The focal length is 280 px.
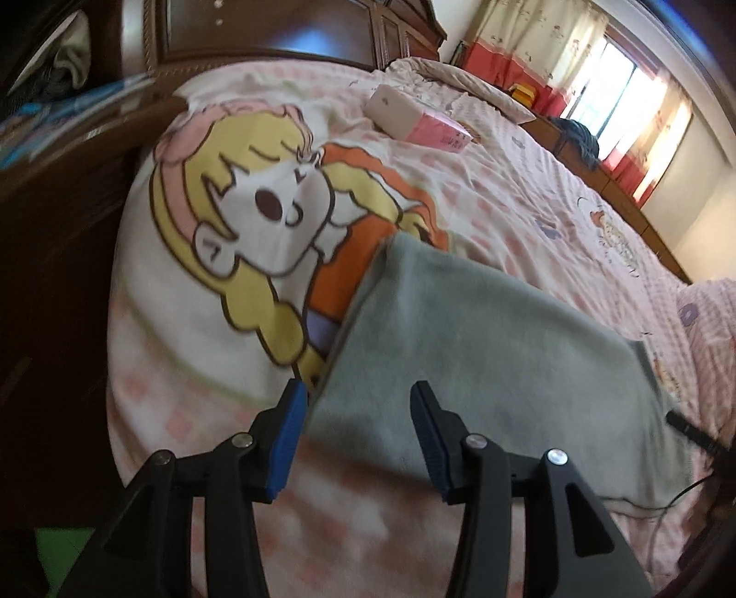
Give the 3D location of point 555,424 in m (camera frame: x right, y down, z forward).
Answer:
(0.126, 0.069, 0.135)

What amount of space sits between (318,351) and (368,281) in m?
0.052

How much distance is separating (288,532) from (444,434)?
0.113 m

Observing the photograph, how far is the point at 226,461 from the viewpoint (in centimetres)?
6.5

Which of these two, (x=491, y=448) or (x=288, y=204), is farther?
(x=288, y=204)

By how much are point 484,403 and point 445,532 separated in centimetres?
7.5

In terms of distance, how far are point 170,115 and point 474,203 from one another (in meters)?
0.269

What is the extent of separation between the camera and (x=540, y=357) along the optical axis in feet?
0.529

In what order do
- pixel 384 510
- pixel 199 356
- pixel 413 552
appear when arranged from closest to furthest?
pixel 413 552 → pixel 384 510 → pixel 199 356

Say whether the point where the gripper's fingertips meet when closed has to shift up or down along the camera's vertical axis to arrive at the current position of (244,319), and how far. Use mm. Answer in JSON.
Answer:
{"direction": "up", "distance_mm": 32}

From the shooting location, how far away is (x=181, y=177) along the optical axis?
135 mm

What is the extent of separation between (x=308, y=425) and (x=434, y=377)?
7.2 centimetres

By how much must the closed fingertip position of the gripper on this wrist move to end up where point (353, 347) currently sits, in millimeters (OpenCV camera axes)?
(-1, -17, 21)

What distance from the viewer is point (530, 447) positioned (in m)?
0.124

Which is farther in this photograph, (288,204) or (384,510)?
(288,204)

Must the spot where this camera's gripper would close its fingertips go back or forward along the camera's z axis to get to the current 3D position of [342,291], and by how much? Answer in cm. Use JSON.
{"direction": "forward", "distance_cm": 4.1}

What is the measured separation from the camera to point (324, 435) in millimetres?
135

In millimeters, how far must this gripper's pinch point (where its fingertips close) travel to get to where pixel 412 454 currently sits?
46

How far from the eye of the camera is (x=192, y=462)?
0.068m

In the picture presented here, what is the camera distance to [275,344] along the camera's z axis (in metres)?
0.171

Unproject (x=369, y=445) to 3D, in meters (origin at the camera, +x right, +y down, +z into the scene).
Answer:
(0.007, 0.066, 0.132)

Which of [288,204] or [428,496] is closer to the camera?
[428,496]

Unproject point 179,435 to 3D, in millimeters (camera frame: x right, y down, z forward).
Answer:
(-107, 73, 135)

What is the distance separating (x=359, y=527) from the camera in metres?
0.122

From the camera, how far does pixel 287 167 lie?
17.9 centimetres

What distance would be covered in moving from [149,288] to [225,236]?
0.187ft

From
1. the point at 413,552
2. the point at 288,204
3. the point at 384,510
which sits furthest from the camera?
the point at 288,204
